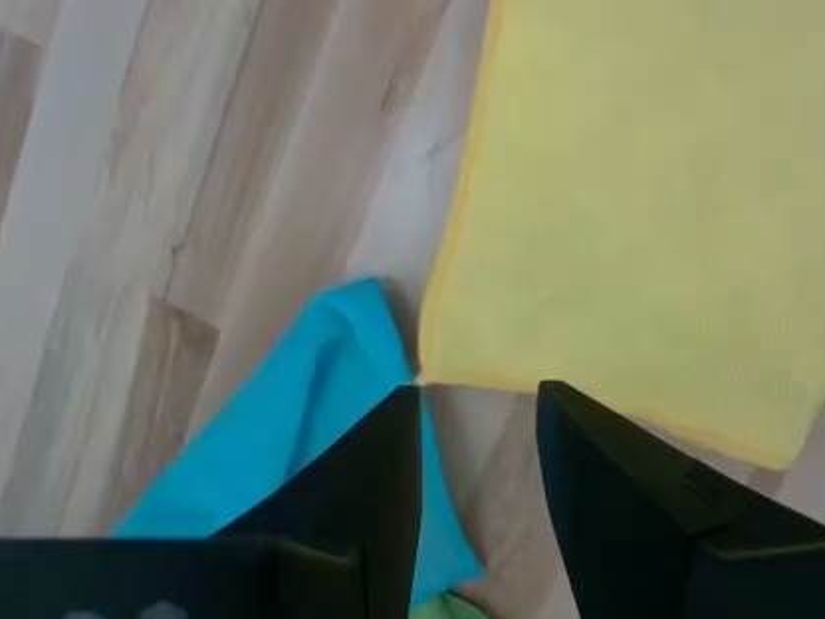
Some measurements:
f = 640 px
What's the hand-relative offset to the yellow fabric near [716, 68], in cm?
9 centimetres to the right; 6 centimetres up; 14 centimetres forward.
